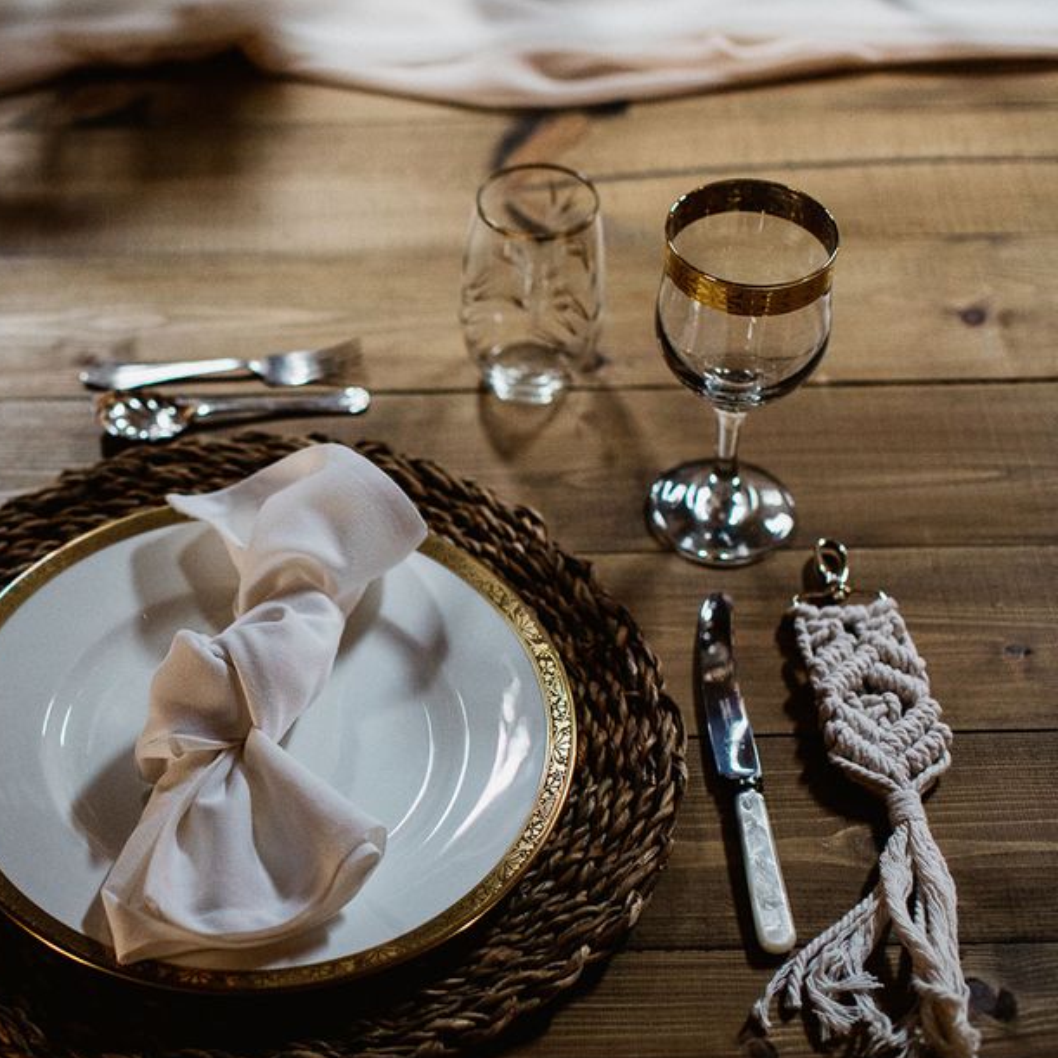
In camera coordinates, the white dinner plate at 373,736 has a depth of 104.2 cm.
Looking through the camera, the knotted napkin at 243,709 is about 100.8 cm away.
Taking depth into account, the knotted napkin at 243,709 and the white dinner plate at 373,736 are 6.5 cm apart.
